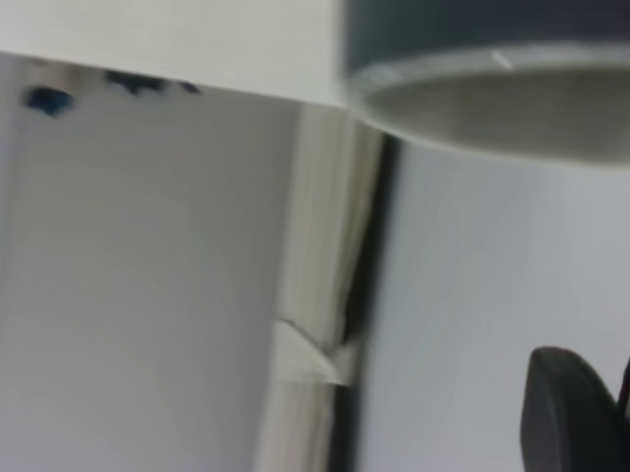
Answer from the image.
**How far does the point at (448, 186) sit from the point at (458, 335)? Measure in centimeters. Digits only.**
22

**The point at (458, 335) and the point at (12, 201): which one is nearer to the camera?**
point at (458, 335)

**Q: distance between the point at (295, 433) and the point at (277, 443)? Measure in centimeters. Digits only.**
4

